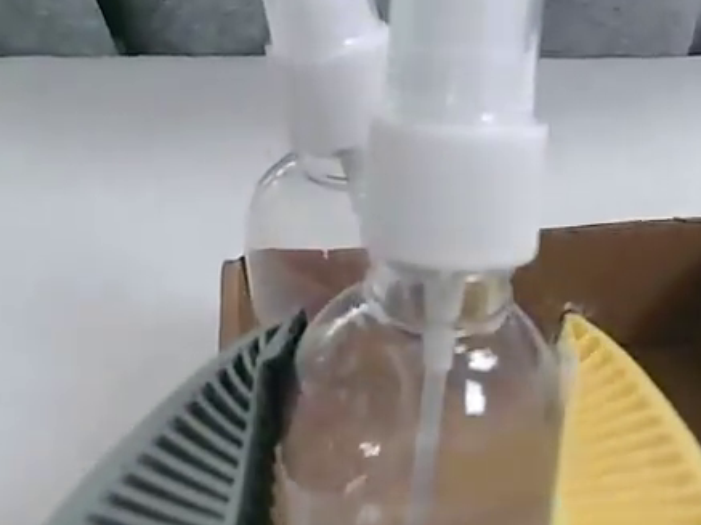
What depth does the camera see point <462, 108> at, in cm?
It's about 9.0 cm away.
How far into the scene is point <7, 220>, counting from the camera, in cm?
That's 36.1 cm.
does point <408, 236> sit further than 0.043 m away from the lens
yes
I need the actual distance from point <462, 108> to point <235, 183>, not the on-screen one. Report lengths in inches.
Estimated: 11.8 in.
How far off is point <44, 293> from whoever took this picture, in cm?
I'd estimate 32.2 cm.
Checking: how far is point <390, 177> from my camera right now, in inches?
I'd say 3.8 in.
